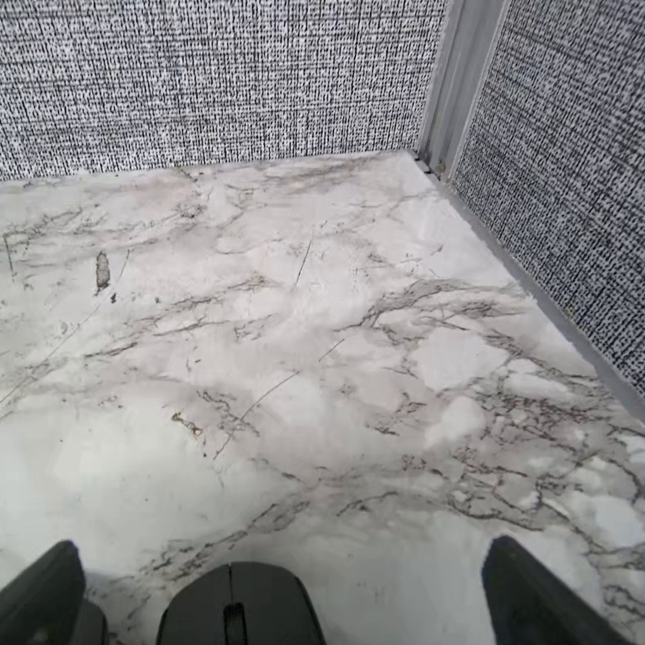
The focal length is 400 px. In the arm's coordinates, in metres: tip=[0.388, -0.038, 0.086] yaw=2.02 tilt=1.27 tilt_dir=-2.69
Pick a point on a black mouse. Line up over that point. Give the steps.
Black mouse: at (240, 642)
Where the gripper would land: (278, 628)
Gap right in the picture ≈ -0.012 m
Gap up in the picture ≈ -0.003 m
Picture right, in the arm's axes = (cos(yaw), sin(yaw)) = (cos(2.02), sin(2.02)) = (-0.434, 0.901)
Picture up, in the arm's axes = (-sin(yaw), cos(yaw)) = (-0.901, -0.434)
Move = gap right · picture right + gap up · picture up = -0.012 · (-0.434, 0.901) + (-0.003) · (-0.901, -0.434) = (0.008, -0.010) m
Target = tip + move = (0.388, -0.038) + (0.008, -0.010) = (0.396, -0.048) m
Length of the move = √(0.008² + (-0.010)²) = 0.013 m
Already lined up (within 0.02 m)? 0.013 < 0.02, so yes
